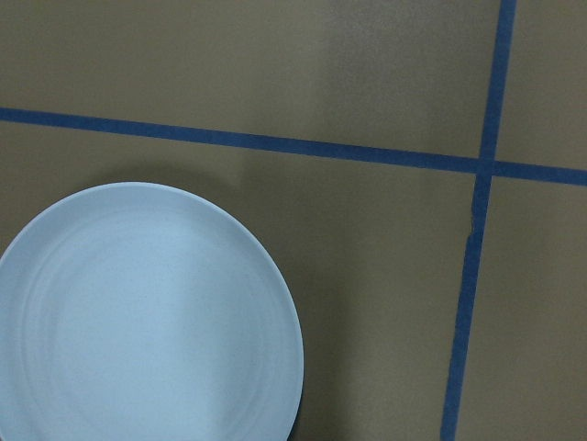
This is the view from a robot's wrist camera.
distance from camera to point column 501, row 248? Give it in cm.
That's 27.7 centimeters.

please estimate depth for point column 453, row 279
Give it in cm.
Roughly 28.0 centimeters.

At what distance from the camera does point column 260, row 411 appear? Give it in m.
0.282 meters or so.

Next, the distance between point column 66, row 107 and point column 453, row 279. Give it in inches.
The distance is about 11.8 inches.

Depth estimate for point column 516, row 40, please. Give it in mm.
276 millimeters or so.

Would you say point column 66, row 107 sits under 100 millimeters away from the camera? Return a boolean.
False

